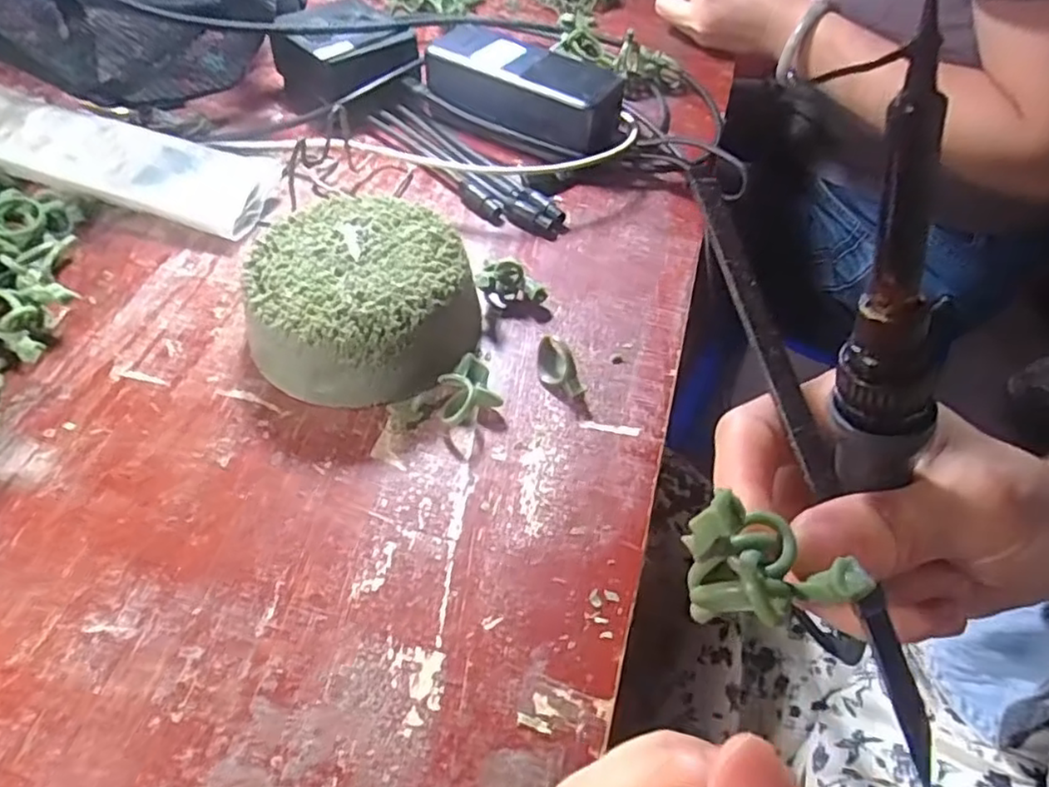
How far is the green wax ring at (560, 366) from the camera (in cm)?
31.9
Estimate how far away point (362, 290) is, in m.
0.300
